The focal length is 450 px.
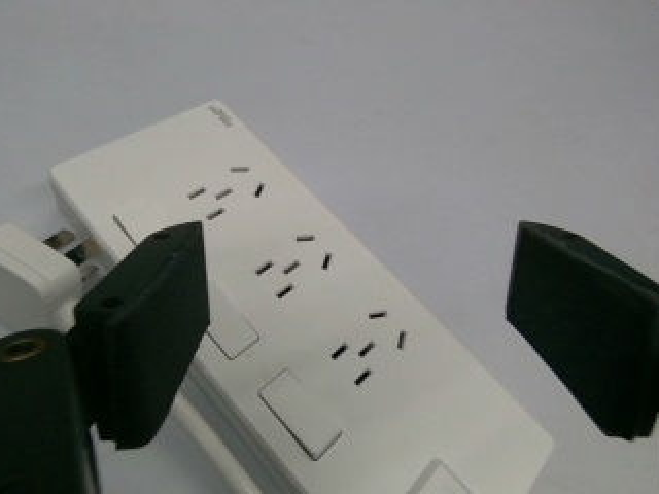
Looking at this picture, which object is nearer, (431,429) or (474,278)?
(431,429)

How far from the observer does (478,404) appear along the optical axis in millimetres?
172

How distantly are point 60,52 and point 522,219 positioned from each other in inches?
10.83

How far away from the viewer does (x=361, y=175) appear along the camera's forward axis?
25.0 cm

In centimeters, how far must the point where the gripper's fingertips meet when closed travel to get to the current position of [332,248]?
8.1

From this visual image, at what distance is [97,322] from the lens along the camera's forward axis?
0.070 m

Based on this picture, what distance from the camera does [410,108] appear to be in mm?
291

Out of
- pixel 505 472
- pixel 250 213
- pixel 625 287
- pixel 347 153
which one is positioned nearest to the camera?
pixel 625 287

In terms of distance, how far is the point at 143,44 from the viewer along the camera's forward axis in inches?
10.10

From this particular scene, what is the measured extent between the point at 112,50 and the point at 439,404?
0.248 m

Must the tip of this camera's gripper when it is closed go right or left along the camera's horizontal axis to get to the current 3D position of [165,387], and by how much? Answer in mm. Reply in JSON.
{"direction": "left", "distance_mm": 39}

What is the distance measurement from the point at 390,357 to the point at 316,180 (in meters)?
0.107

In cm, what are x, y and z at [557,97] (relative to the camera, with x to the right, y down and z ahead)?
(17.7, -11.6, 34.5)

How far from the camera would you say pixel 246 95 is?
0.844 ft

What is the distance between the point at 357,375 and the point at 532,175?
19.6 centimetres

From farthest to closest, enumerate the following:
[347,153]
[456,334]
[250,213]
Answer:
[347,153] > [456,334] > [250,213]

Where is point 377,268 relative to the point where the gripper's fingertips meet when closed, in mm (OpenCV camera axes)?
(11, 7, 81)

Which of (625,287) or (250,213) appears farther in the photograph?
(250,213)

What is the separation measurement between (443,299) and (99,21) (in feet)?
0.815

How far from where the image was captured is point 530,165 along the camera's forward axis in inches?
11.59

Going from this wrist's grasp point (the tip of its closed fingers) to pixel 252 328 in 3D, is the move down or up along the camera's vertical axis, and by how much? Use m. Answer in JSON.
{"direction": "down", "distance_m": 0.028}

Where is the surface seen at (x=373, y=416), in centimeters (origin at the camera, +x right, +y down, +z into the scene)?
(1.6, 6.1, 16.0)

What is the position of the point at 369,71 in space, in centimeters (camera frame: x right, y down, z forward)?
(2.7, -11.8, 29.8)

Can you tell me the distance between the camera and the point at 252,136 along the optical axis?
0.692 ft

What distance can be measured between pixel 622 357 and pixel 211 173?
0.164m

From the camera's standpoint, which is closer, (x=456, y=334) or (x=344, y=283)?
(x=344, y=283)

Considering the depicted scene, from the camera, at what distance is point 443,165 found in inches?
10.70
